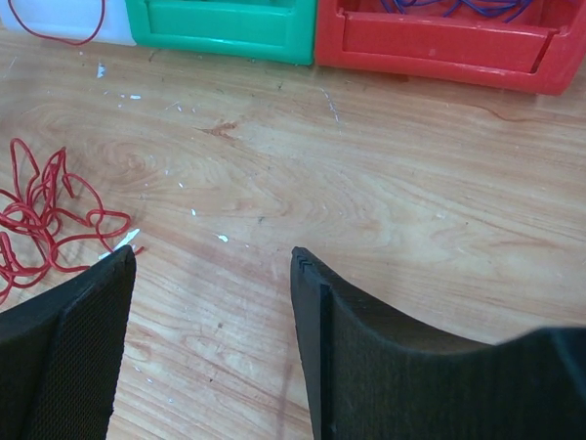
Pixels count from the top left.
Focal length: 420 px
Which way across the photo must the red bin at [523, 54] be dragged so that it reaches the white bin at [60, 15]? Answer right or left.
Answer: left
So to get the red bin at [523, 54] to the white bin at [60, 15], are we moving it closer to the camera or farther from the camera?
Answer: farther
